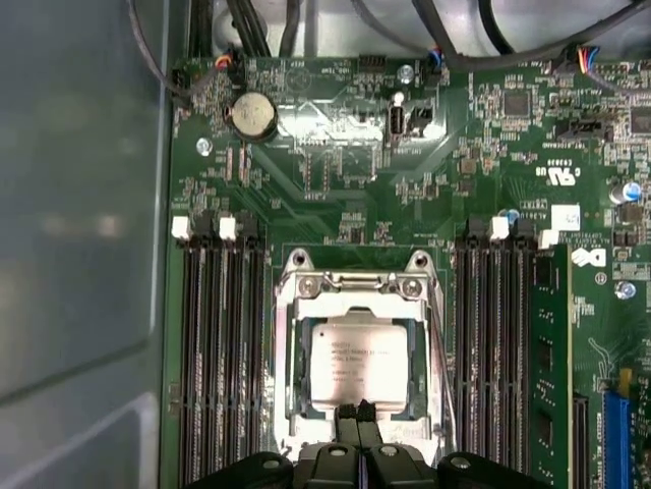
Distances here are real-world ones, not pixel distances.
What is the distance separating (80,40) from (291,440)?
0.570 feet

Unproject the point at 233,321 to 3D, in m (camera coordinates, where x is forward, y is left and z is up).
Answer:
(0.184, 0.041, -0.032)

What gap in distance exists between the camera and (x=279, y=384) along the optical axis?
183mm

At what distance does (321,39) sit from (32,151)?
149 mm

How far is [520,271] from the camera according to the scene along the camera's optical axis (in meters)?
0.178

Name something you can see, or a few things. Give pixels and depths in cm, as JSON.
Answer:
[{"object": "cpu cover", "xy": [356, 295], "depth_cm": 17.9}, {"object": "green motherboard", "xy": [336, 195], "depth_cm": 18.7}]

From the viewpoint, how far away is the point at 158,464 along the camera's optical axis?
0.185 metres

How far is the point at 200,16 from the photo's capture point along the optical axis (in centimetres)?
20.8

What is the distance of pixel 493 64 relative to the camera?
17.9 centimetres

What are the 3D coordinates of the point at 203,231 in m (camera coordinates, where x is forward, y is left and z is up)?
(0.170, 0.051, 0.008)

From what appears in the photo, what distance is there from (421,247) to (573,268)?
0.070 m

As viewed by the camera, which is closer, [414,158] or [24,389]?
[24,389]

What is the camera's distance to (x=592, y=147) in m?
0.185

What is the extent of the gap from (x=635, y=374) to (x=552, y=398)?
0.040m

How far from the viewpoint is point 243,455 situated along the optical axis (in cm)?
18.1

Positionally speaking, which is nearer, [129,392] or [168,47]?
[129,392]

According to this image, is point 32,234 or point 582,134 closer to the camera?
point 32,234

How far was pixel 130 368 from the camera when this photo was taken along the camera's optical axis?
162 mm
